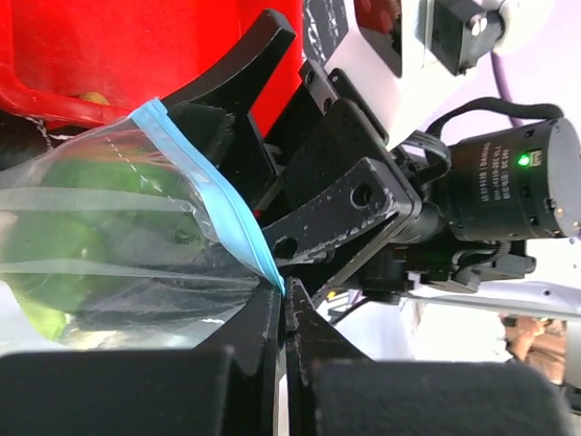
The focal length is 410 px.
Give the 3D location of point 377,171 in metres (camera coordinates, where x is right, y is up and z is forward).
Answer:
(0.029, 0.015, 0.138)

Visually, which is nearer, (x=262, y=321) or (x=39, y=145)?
(x=262, y=321)

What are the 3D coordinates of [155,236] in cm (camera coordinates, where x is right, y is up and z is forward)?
(-5.5, -0.8, 16.5)

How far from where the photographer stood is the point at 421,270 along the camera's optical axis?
0.918 feet

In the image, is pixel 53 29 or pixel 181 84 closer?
pixel 53 29

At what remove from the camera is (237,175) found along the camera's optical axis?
0.715ft

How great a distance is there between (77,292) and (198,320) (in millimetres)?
56

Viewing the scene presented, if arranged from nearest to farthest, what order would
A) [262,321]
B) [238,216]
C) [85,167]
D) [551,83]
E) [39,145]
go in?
[262,321] < [238,216] < [85,167] < [39,145] < [551,83]

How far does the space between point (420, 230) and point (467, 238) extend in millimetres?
25

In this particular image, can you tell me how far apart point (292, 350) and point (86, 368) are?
2.13 inches

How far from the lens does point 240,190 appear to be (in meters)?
0.215

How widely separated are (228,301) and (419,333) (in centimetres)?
95.7

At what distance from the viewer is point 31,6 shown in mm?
287

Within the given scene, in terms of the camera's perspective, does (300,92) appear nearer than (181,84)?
Yes

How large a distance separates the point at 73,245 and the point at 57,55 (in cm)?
19.8

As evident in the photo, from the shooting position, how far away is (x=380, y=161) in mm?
151

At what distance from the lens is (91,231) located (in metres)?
0.175

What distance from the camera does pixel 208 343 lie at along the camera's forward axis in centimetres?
8.3

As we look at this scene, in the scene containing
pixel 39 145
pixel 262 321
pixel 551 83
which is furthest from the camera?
pixel 551 83

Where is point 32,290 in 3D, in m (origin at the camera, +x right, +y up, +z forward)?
(-0.113, -0.032, 0.176)

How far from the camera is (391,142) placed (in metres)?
0.172

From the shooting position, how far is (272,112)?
44.4 cm

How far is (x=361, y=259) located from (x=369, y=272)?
406mm
